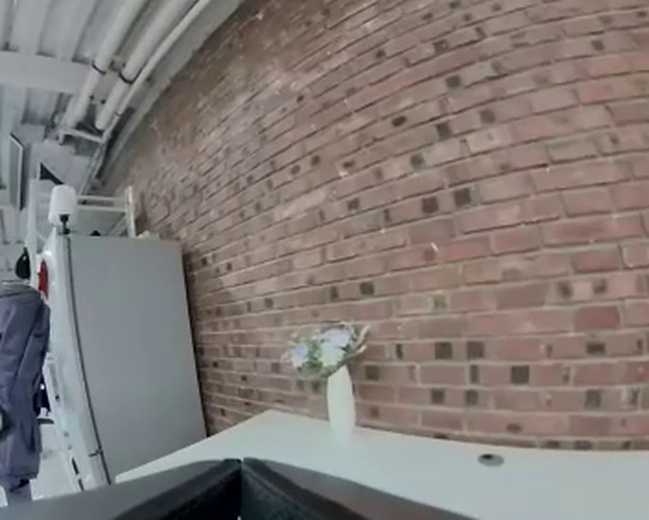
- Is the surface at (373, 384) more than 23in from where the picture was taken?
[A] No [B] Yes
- [B]
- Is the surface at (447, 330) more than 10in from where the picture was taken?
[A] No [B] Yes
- [B]
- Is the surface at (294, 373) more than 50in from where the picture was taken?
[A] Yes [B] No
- [B]
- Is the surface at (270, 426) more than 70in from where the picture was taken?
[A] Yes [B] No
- [B]
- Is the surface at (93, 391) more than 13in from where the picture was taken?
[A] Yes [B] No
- [A]
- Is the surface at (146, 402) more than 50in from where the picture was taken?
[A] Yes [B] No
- [B]
